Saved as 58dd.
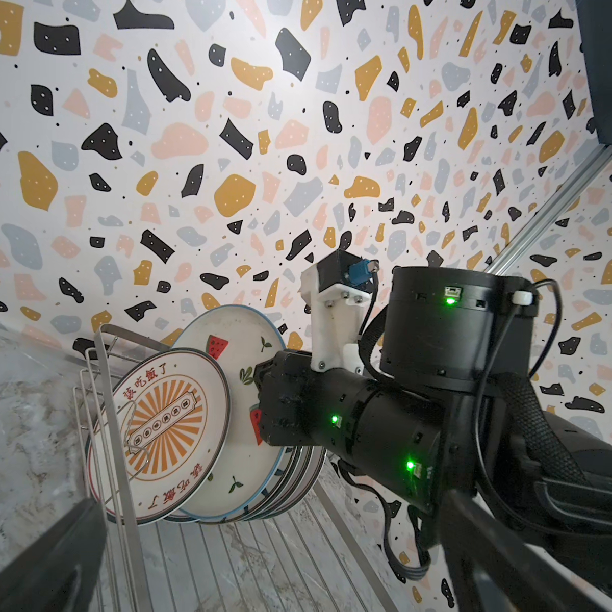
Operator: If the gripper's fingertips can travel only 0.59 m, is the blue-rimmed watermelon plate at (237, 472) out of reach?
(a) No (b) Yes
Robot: (a) No
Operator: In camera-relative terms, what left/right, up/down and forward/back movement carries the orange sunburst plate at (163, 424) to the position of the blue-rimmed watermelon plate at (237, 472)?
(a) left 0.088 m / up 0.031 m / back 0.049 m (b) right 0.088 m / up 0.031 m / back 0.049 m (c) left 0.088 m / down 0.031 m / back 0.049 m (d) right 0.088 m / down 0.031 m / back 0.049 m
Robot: (d) right 0.088 m / down 0.031 m / back 0.049 m
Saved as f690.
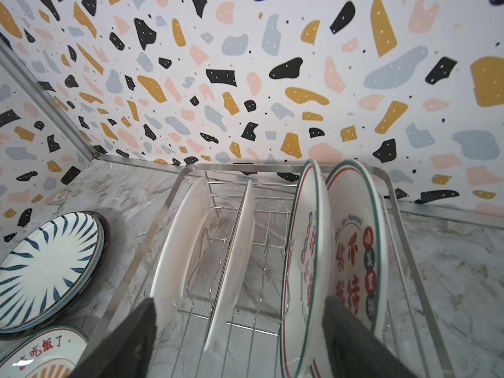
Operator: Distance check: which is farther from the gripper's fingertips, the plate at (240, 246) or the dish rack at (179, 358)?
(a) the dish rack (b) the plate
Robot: (a) the dish rack
